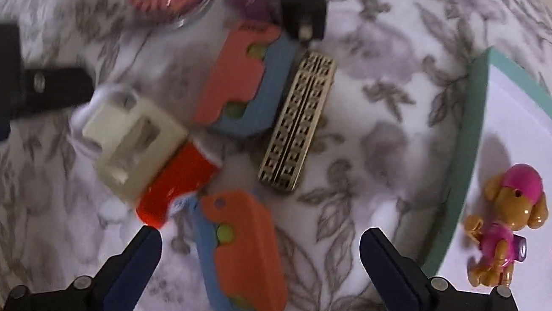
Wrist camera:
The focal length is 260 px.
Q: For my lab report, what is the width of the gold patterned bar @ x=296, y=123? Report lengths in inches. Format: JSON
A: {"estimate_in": 0.8}
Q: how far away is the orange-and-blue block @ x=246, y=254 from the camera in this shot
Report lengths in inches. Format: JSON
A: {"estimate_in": 4.6}
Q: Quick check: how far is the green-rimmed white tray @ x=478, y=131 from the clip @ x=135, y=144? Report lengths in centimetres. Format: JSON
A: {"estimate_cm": 19.0}
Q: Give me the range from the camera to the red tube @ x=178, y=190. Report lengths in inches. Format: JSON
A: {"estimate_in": 5.0}
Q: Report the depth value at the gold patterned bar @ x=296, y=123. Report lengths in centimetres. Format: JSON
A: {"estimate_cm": 13.4}
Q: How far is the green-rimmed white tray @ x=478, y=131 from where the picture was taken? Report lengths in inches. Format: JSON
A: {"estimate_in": 4.1}
